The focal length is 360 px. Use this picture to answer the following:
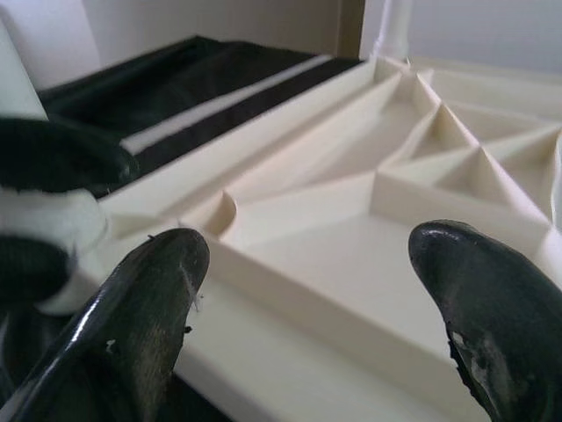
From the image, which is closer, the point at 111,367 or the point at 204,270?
the point at 111,367

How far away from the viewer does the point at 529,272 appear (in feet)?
0.218

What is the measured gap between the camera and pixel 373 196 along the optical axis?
23.8 cm

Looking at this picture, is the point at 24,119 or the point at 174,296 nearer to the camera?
the point at 174,296

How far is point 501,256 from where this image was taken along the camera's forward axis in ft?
0.233

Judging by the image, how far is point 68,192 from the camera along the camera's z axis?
0.145 m

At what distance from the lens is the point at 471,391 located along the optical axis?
0.230ft

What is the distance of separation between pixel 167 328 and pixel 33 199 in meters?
0.124

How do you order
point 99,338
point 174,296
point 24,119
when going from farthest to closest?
point 24,119 → point 174,296 → point 99,338

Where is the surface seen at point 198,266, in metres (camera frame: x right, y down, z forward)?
(-0.022, 0.017, 0.095)

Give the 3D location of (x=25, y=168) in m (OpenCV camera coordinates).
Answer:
(-0.100, -0.013, 0.141)

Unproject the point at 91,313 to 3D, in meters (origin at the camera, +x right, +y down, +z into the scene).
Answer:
(-0.032, 0.019, 0.061)

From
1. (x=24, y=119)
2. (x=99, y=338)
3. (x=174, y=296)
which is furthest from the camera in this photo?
(x=24, y=119)

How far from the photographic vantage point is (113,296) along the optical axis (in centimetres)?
6.3

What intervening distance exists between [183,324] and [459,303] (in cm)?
6.3

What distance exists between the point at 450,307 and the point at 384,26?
0.583 m

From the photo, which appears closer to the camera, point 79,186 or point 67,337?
point 67,337

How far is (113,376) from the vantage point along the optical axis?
2.31 inches

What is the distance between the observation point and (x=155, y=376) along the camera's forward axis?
6.8cm

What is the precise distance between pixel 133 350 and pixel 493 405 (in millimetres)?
66

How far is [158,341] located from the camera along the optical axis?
0.069 meters
